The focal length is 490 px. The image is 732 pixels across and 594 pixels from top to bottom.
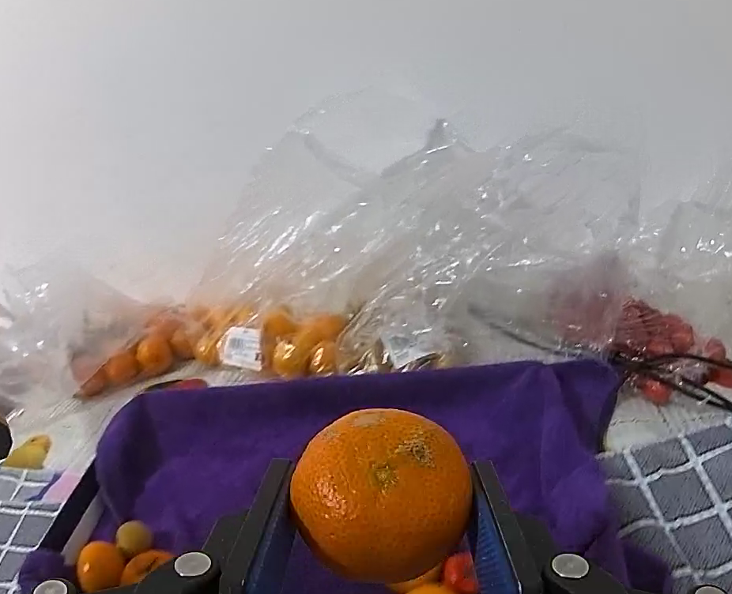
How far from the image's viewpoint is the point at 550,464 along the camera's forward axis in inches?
9.93

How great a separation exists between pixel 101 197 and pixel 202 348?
0.236 meters

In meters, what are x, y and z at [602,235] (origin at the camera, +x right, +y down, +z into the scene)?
(0.151, -0.042, 0.286)

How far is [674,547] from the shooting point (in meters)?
0.198

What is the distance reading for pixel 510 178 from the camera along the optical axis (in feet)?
0.832

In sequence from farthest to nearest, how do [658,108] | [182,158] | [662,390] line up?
[182,158], [658,108], [662,390]

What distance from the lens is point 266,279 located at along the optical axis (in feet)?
1.476

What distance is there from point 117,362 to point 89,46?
0.367m

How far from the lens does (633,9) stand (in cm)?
35.4

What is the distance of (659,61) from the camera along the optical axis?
0.370 m

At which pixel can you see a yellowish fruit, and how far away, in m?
[132, 536], 0.248 m

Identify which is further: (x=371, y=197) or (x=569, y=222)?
(x=371, y=197)

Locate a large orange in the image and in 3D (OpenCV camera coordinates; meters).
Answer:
(381, 495), at (0.003, 0.040, 0.092)

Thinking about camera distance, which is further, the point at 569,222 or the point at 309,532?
the point at 569,222

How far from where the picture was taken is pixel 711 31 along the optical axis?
1.122ft

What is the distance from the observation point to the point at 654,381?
313 millimetres

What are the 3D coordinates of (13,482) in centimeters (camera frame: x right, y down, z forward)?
(-32.5, 15.7, 33.4)

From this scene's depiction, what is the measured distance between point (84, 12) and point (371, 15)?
1.116 feet

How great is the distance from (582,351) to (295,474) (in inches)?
11.81
